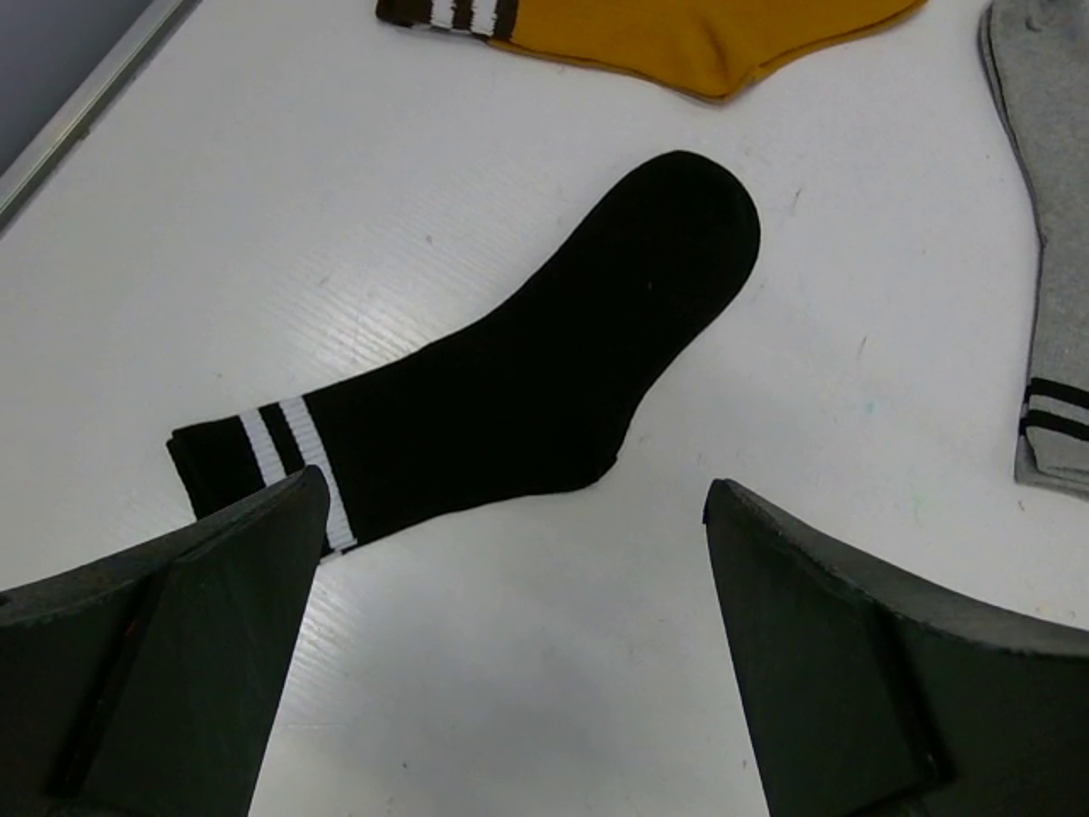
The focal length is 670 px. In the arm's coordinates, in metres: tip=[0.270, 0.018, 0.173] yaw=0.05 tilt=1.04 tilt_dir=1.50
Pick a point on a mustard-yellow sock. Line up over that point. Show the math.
Mustard-yellow sock: pixel (681, 31)
Where the gripper would land: (457, 502)
Gap right in the image ≈ 0.107 m
Gap up in the image ≈ 0.247 m
Image right, in the arm's axes = (cos(yaw), sin(yaw)) = (cos(0.05), sin(0.05)) = (0.999, 0.050)
Image up, in the arm's axes = (-sin(yaw), cos(yaw)) = (-0.050, 0.999)
Move = gap right × image right + gap up × image up = 0.107 × (0.999, 0.050) + 0.247 × (-0.050, 0.999) = (0.095, 0.252) m
New position = tip + move = (0.270, 0.018) + (0.095, 0.252) = (0.365, 0.270) m
Length of the move = √(0.095² + 0.252²) = 0.269 m
Lined up already (within 0.02 m)? 0.269 ≥ 0.02, so no
